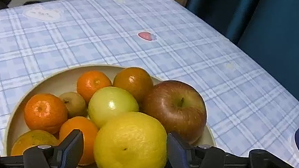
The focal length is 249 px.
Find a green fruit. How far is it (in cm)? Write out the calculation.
Pixel: (112, 106)
Opposite edges: (88, 114), (131, 94)
Apparent size = √((131 - 88)² + (114 - 94)²) = 47 px
Physical size ≈ 4.2 cm
Distance = focal length × physical size / apparent size = 249 × 4.2 / 47 = 22.3 cm
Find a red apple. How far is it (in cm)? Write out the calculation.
Pixel: (175, 111)
Opposite edges: (153, 87), (203, 130)
Apparent size = √((203 - 153)² + (130 - 87)²) = 66 px
Physical size ≈ 6.1 cm
Distance = focal length × physical size / apparent size = 249 × 6.1 / 66 = 23.0 cm
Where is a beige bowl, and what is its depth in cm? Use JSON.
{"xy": [49, 81], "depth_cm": 24.3}
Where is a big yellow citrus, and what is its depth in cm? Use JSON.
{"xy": [130, 148], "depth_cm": 14.1}
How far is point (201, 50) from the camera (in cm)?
40.3
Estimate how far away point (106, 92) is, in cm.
21.8
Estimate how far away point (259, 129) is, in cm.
29.2
